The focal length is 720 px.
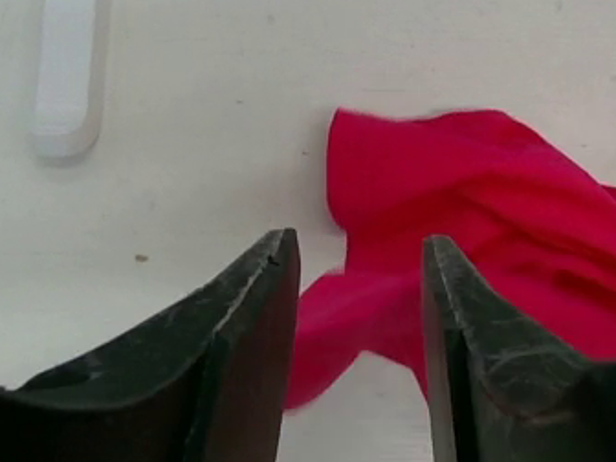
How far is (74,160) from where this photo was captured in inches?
16.47

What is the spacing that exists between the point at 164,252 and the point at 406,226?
0.135 metres

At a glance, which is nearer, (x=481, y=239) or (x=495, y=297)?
(x=495, y=297)

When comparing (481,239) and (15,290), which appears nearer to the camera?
(481,239)

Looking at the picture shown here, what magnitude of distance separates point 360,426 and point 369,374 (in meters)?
0.027

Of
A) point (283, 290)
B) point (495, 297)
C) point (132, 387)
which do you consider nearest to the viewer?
point (132, 387)

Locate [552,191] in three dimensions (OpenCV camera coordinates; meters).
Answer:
(0.121, -0.019, 0.346)

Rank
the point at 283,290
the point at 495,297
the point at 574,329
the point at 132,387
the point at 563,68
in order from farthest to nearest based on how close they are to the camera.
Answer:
1. the point at 563,68
2. the point at 574,329
3. the point at 283,290
4. the point at 495,297
5. the point at 132,387

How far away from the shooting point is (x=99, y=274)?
0.411 meters

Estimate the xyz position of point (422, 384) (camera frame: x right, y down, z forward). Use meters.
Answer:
(0.061, 0.081, 0.385)

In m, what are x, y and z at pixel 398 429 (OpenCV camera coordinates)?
(0.049, 0.105, 0.388)

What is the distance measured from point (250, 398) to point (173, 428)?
3.1 cm

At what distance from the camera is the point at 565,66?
1.295ft

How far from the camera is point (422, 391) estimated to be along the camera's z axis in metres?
0.385

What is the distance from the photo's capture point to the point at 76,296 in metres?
0.411

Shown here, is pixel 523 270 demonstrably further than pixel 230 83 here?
No

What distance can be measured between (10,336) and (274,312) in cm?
33.7

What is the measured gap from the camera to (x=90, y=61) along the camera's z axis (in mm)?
404

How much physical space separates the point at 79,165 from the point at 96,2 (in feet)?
0.302

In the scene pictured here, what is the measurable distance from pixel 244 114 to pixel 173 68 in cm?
5.0

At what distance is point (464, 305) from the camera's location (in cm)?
10.1

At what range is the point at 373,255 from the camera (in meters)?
0.380

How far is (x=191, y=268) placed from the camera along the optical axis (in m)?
0.407
